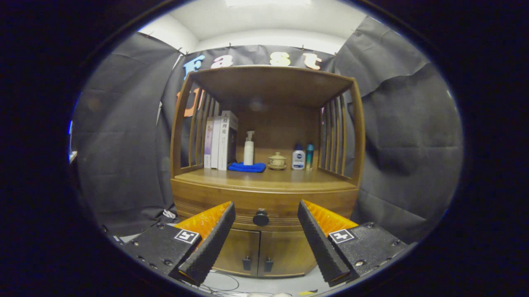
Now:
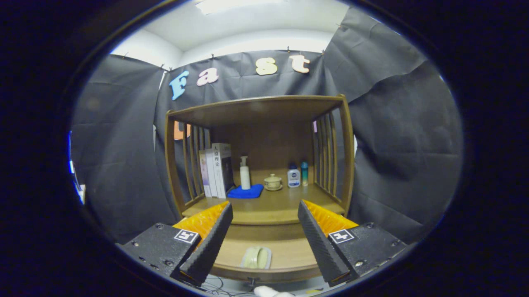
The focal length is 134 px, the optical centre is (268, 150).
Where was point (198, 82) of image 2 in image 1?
[212, 66]
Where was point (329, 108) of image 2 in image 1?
[340, 90]
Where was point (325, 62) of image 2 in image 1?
[336, 64]
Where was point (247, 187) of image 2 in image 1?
[249, 163]
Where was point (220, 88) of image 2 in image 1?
hidden
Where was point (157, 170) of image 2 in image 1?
[154, 147]
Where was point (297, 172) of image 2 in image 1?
[302, 154]
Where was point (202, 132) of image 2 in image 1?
[213, 102]
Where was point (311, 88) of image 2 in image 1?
hidden
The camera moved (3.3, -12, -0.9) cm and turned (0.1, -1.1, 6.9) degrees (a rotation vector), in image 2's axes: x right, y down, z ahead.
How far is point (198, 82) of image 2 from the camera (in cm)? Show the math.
Same point in image 1: (212, 66)
Lens distortion: too large to triangulate
Depth by eye ≈ 98.2 cm
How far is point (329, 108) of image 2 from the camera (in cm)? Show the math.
Same point in image 1: (340, 90)
Lens distortion: too large to triangulate
Depth by eye ≈ 39.2 cm
